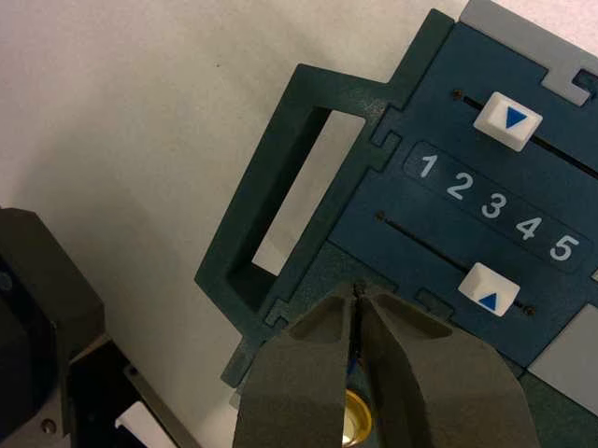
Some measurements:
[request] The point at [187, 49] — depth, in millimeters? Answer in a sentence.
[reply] The distance between the lens and the point at [187, 49] is 275 mm.
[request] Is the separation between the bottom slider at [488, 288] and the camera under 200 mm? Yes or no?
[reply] Yes.
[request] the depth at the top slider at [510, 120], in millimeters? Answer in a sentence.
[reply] Relative to the camera, the top slider at [510, 120] sits at a depth of 127 mm.
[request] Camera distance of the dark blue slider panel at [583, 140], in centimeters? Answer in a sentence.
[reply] In this image, the depth of the dark blue slider panel at [583, 140] is roughly 13.3 cm.
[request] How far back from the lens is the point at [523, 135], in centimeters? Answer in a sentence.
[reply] Seen from the camera, the point at [523, 135] lies at a depth of 12.7 cm.
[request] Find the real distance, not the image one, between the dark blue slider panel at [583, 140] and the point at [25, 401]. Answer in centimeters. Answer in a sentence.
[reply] The direct distance between the dark blue slider panel at [583, 140] and the point at [25, 401] works out to 28.5 cm.
